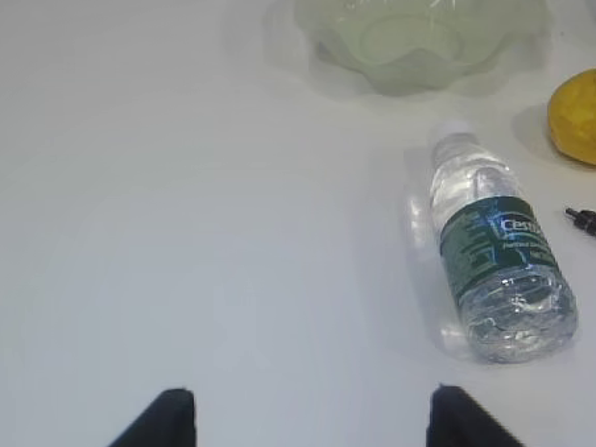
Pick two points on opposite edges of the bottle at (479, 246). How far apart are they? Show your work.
Actual size ≈ 5.7 cm
Opposite edges: (444, 263), (534, 220)
Apparent size = √((534 − 444)² + (263 − 220)²) = 100 px
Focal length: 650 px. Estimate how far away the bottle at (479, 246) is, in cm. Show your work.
Depth = focal length × actual size ÷ apparent size = 650 × 5.7 ÷ 100 = 37.0 cm
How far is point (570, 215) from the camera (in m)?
0.456
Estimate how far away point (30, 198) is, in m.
0.475
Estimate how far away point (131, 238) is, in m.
0.450
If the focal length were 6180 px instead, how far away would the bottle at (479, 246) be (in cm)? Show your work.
Depth = focal length × actual size ÷ apparent size = 6180 × 5.7 ÷ 100 = 352.3 cm
